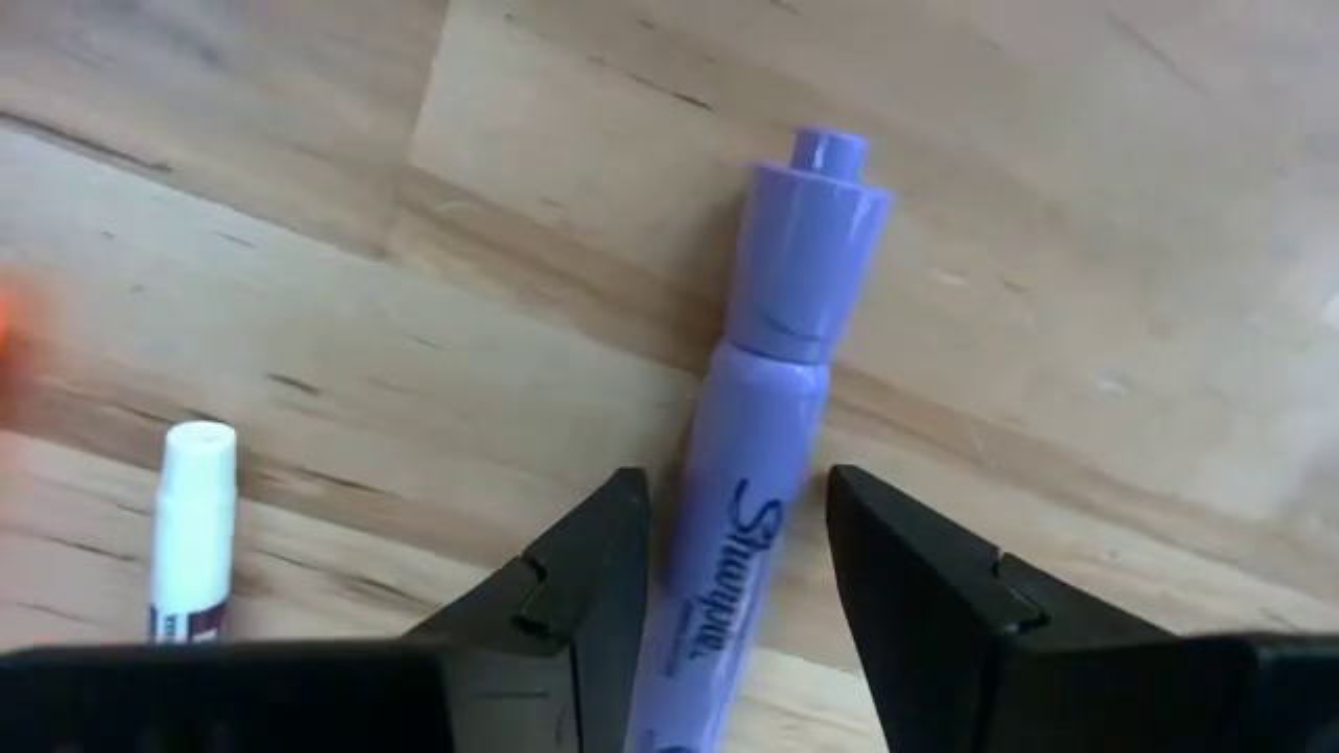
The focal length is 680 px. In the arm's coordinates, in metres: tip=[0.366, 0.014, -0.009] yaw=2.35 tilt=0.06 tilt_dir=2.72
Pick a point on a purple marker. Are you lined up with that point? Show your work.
Purple marker: at (754, 461)
Spot straight below the gripper: (745, 492)
Offset right in the image ~ -0.001 m
Offset up in the image ~ 0.009 m
Image right, in the arm's axes = (cos(yaw), sin(yaw)) = (cos(2.35), sin(2.35)) = (-0.703, 0.711)
Image up, in the arm's axes = (-sin(yaw), cos(yaw)) = (-0.711, -0.703)
Move = offset right * image right + offset up * image up = -0.001 * (-0.703, 0.711) + 0.009 * (-0.711, -0.703) = (-0.006, -0.007) m
Goal = tip + move = (0.366, 0.014) + (-0.006, -0.007) = (0.360, 0.007) m
Distance to move = sqrt((-0.006)**2 + (-0.007)**2) = 0.009 m
Lined up (within 0.02 m)? 0.009 < 0.02, so yes
